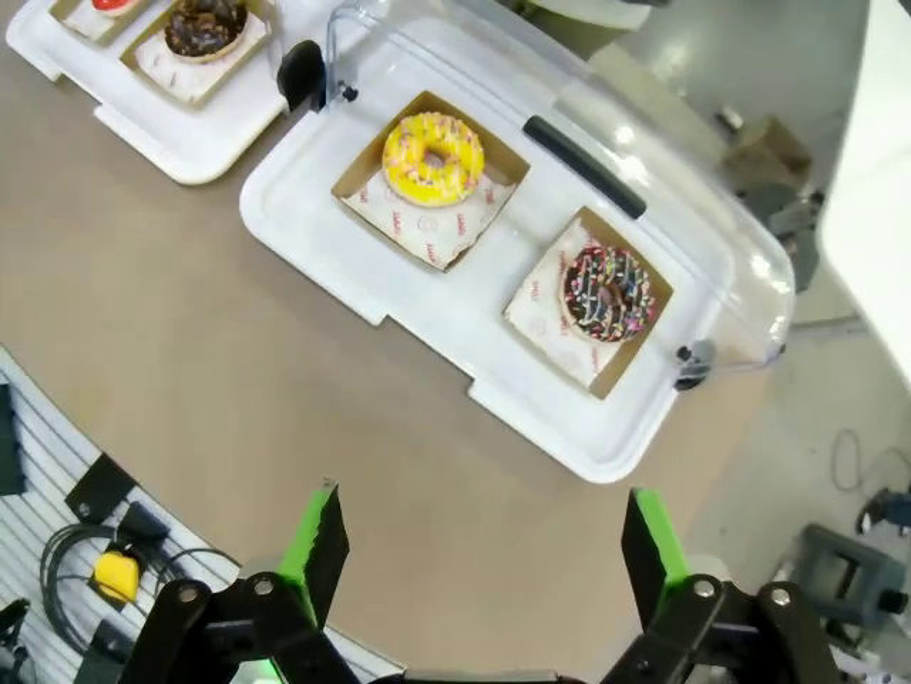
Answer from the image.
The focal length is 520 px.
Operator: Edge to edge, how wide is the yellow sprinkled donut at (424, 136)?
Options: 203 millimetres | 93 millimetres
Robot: 93 millimetres
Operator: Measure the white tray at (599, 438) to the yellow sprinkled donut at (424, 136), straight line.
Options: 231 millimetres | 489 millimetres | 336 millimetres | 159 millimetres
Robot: 336 millimetres
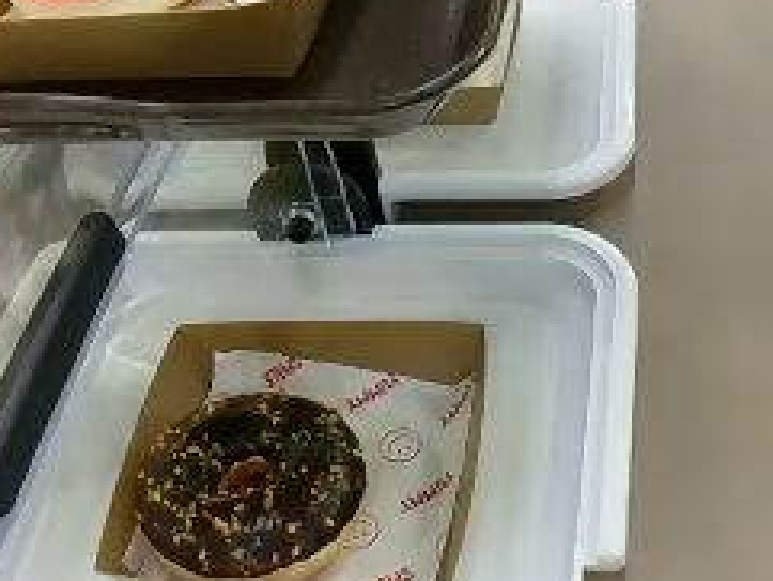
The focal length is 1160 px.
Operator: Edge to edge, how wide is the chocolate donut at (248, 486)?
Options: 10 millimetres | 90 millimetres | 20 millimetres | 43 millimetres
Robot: 90 millimetres
